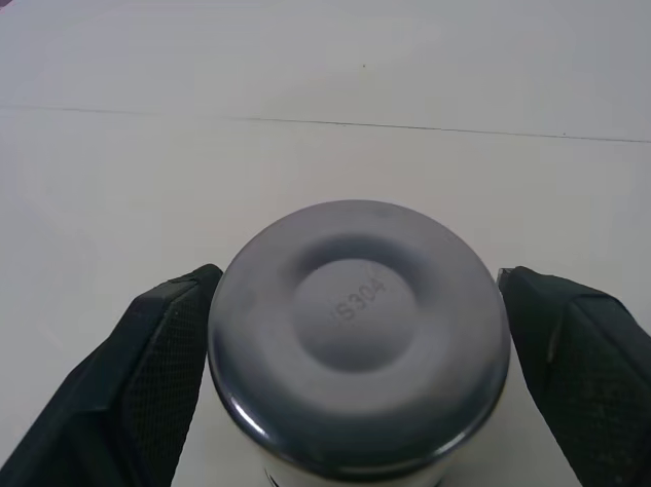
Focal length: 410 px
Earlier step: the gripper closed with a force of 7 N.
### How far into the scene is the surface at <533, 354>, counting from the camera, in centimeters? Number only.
7.5

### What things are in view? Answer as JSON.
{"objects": ["round metal object", "two dark gripper fingers", "white surface"]}

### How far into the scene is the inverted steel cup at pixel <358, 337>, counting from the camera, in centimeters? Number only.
6.5

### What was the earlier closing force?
The gripper closed with a force of 7 N.

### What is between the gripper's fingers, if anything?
A round, shiny metal object marked S304 is between the fingers, and they appear to be touching its sides.

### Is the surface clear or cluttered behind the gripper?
The pale surface is mostly clear, with a thin dark line across it.

